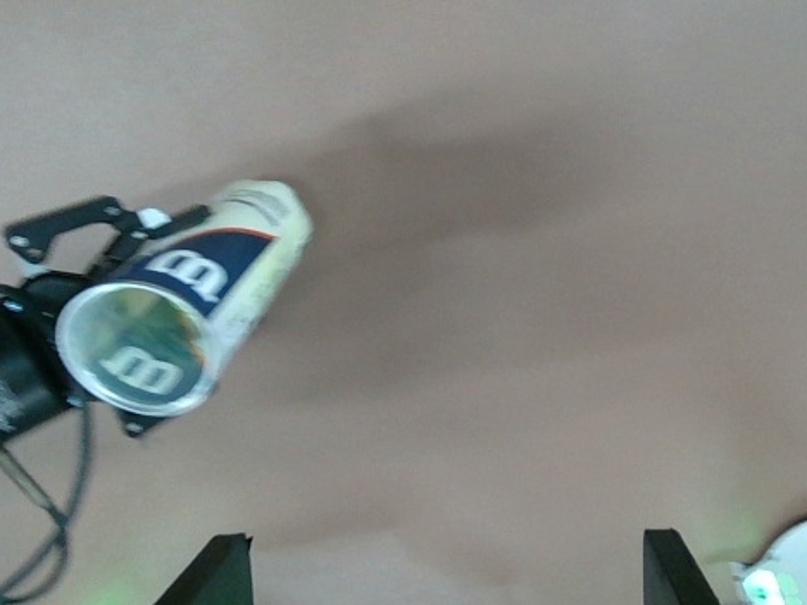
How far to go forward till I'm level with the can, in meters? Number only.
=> 0.196
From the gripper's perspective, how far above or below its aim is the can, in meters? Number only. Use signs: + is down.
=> -0.048
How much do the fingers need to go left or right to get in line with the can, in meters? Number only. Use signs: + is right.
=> -0.138
